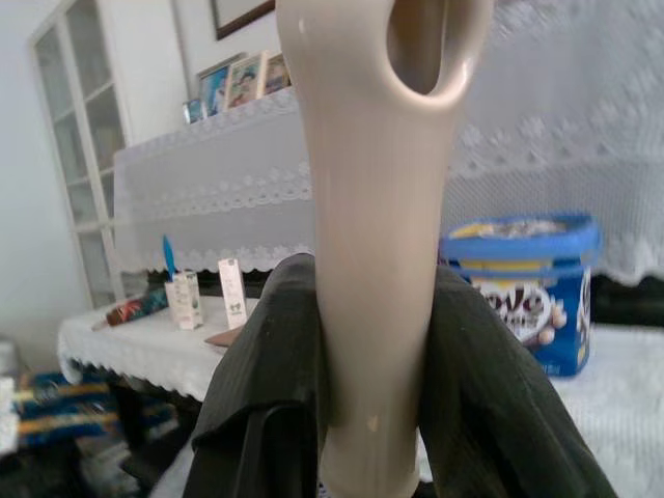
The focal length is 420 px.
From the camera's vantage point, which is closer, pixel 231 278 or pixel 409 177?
pixel 409 177

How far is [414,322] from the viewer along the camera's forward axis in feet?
0.22

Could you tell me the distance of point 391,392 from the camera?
0.07 m

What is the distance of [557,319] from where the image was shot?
1.513 ft

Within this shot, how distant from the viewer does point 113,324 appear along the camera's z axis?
3.245 feet

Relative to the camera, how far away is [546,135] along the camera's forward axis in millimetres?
571

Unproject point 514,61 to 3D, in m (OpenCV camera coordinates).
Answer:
(0.251, -0.262, 0.578)

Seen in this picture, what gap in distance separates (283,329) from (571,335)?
0.49m

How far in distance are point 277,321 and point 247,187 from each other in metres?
0.92

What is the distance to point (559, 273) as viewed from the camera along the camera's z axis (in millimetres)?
451

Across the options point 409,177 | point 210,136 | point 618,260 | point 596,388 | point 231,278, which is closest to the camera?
point 409,177

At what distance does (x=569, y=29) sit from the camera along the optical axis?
536mm

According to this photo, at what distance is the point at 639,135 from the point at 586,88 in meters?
0.09

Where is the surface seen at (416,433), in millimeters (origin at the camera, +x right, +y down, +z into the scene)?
(16, 34, 79)

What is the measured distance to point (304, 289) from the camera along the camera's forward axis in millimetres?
74

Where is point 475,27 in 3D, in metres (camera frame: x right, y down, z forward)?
(0.021, -0.032, 0.060)

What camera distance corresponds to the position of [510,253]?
0.47m

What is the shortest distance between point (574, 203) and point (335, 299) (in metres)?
0.60

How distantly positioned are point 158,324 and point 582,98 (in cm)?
89.3

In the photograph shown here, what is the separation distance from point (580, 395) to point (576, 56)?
416 millimetres

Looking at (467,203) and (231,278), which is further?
(231,278)

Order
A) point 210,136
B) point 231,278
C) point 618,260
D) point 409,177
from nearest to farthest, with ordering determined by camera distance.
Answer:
1. point 409,177
2. point 618,260
3. point 231,278
4. point 210,136

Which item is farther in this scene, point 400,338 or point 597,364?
point 597,364
